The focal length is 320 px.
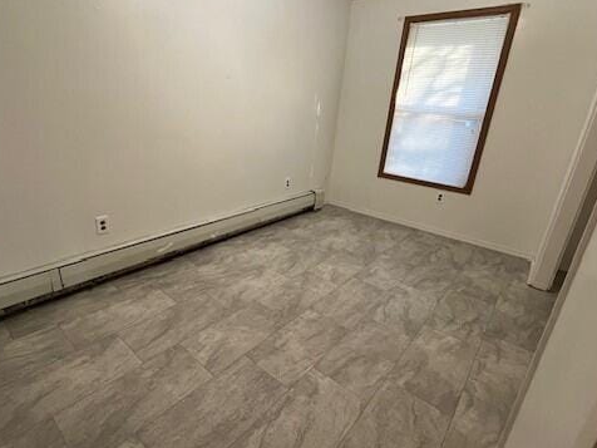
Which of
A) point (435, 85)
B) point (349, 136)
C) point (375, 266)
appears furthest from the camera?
point (349, 136)

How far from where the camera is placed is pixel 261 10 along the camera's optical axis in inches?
105

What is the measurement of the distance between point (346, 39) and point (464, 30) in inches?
48.5

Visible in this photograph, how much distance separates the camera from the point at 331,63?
3.65 metres

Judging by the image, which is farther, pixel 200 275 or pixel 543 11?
pixel 543 11

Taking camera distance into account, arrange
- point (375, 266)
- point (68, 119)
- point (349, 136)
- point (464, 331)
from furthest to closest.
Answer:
point (349, 136)
point (375, 266)
point (464, 331)
point (68, 119)

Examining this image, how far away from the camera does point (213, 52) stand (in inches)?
94.4

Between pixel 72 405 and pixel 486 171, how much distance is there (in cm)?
369

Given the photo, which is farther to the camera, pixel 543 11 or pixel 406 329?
pixel 543 11

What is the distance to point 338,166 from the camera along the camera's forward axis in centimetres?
423

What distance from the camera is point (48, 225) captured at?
1.80 m

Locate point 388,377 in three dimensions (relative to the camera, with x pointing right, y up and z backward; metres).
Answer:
(0.43, -0.76, -1.69)

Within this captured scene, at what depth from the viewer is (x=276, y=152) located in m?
3.36

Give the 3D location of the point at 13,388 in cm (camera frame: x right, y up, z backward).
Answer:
(-125, -72, -129)

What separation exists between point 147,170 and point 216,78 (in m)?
0.94

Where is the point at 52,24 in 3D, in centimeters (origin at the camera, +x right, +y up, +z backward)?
(-134, 108, -154)

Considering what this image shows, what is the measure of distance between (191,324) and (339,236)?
190cm

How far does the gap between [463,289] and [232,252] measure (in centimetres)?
185

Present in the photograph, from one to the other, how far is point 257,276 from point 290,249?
0.60 metres

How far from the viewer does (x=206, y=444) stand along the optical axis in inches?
48.6

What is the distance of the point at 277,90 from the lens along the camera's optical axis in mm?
3104

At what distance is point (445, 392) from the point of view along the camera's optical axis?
165 centimetres

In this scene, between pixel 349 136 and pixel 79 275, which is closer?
pixel 79 275
